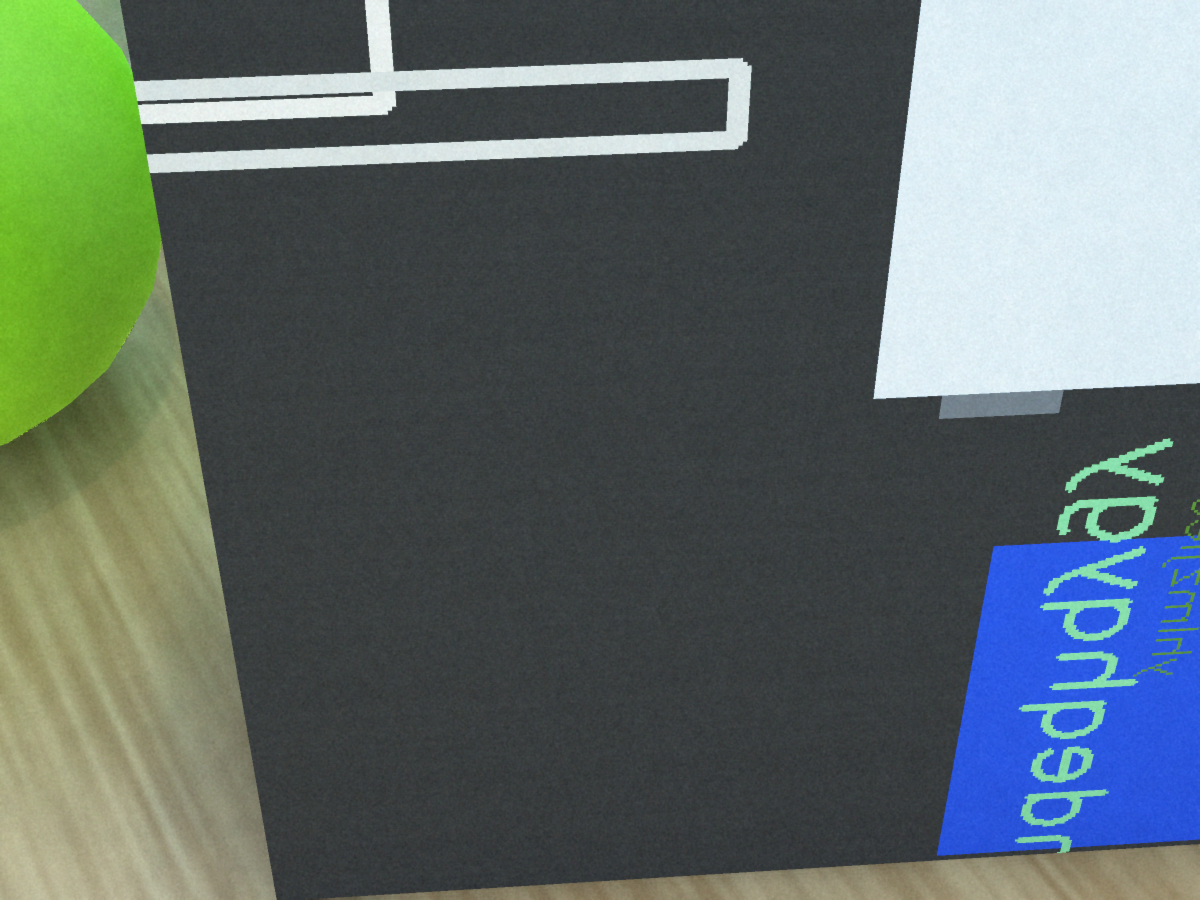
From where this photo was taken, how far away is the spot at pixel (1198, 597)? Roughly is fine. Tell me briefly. Approximately 9in.
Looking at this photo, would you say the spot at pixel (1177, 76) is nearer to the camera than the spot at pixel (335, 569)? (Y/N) Y
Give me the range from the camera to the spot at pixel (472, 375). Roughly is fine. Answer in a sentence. The camera is 7in from the spot at pixel (472, 375).
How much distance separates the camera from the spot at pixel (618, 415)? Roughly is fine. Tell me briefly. Somewhere near 8in.
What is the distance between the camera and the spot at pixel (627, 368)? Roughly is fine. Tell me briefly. 7in from the camera.
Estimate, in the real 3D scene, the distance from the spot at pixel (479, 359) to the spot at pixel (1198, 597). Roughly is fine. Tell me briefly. Roughly 3in in a straight line.
